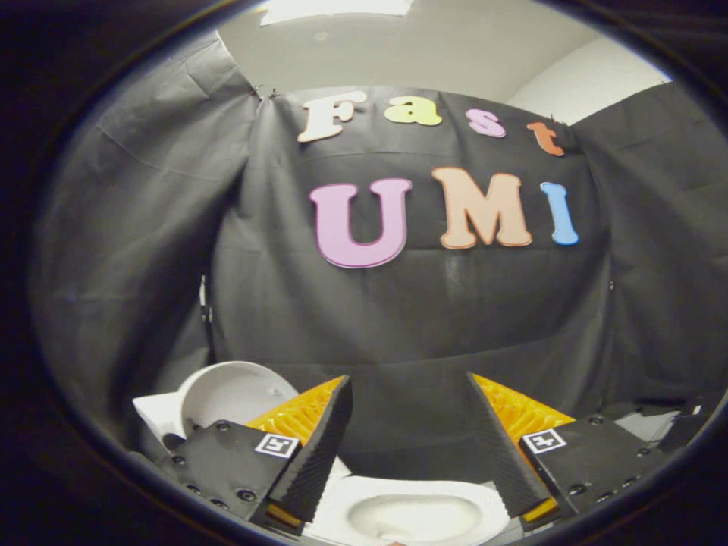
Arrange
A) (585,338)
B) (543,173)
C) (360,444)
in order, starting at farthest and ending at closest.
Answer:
(543,173), (585,338), (360,444)

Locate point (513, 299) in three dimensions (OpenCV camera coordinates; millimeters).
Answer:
(446, 92, 650)

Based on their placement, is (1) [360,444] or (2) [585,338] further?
(2) [585,338]

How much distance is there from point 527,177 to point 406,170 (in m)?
0.48

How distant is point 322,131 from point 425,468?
4.464 feet

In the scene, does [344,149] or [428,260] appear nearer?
[428,260]

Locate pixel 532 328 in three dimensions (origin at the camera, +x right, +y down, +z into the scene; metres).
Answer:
(0.531, 0.205, 0.642)

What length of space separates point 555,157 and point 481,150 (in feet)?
1.49

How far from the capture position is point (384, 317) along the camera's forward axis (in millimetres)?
655

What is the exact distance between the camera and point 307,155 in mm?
750

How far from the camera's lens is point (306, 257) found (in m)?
0.69

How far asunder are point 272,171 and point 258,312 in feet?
1.72

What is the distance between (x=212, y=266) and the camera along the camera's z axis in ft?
2.15

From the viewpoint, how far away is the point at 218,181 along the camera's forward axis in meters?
0.63

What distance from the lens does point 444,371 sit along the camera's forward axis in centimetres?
61.8

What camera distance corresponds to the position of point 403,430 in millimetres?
580

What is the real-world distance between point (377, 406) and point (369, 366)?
14.1cm

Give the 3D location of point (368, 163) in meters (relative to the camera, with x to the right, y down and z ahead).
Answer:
(-0.002, -0.398, 0.721)

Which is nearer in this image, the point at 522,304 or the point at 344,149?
the point at 522,304

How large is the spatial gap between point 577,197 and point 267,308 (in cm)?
127.6

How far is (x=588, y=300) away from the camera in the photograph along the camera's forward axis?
2.196 ft

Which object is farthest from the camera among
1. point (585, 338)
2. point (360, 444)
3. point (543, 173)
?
point (543, 173)

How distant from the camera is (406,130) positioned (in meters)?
0.74
